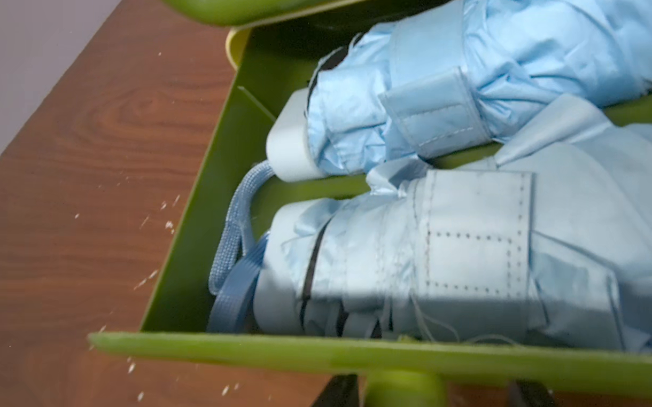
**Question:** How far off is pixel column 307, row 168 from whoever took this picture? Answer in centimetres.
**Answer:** Approx. 15.4 cm.

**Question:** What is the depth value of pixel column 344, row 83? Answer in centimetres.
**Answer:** Approx. 13.7 cm.

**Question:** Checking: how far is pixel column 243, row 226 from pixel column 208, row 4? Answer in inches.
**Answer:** Approx. 3.3 in.

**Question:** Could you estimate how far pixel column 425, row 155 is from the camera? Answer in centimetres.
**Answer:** Approx. 13.5 cm.

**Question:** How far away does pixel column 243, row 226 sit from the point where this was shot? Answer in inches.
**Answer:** Approx. 6.9 in.

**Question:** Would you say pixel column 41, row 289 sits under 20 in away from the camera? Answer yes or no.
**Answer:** Yes.

